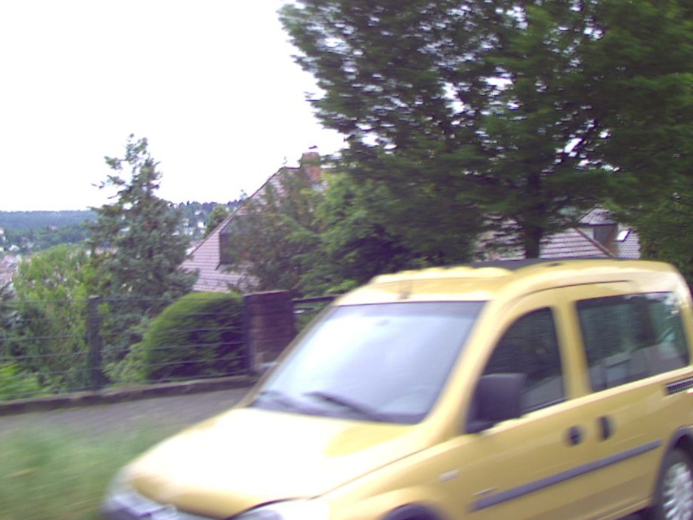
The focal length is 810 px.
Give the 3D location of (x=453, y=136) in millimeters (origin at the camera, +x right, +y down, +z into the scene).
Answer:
(1154, -1319, 9151)

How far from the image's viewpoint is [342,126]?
8.91 metres

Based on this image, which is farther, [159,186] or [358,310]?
[159,186]

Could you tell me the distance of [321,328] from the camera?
5042mm

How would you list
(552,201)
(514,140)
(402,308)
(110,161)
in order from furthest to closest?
(110,161), (552,201), (514,140), (402,308)

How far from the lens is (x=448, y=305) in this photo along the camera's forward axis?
14.7ft

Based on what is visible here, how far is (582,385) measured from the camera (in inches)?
218

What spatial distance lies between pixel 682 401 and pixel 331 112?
519 centimetres

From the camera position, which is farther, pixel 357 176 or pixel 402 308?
pixel 357 176

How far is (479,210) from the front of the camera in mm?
8772

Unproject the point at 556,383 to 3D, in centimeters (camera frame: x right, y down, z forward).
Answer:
(115, 66, 465)

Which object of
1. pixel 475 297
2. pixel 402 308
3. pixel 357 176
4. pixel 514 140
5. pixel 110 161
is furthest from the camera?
pixel 110 161

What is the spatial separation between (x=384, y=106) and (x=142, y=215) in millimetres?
19206

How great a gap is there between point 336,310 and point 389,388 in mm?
725

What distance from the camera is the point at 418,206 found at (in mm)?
9192

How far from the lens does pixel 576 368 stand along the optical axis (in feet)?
18.3

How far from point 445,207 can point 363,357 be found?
163 inches

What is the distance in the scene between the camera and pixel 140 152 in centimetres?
2904

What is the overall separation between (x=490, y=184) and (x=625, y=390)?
3.65 m

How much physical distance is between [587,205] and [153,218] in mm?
19398

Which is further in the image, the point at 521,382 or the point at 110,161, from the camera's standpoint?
the point at 110,161

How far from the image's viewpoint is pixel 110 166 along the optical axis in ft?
93.7

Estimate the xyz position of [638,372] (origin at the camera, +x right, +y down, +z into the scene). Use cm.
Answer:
(177, 67, 519)
